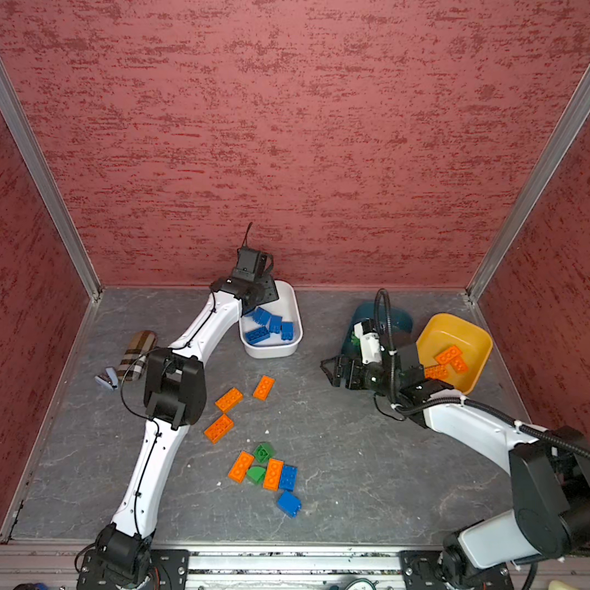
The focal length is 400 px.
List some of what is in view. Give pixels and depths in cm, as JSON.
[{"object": "plaid brown cylinder", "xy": [145, 342], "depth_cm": 106.9}, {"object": "green lego", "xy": [264, 452], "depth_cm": 88.7}, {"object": "green lego", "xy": [255, 474], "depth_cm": 85.5}]
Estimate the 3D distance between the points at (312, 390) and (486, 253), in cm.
65.9
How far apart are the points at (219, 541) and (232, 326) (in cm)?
43.2
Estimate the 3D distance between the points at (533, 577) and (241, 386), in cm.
68.7
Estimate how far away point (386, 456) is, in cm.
90.8
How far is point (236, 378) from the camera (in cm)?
104.3
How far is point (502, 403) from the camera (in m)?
1.007
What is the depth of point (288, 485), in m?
0.848
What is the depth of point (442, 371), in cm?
102.2
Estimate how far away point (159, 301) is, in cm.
121.7
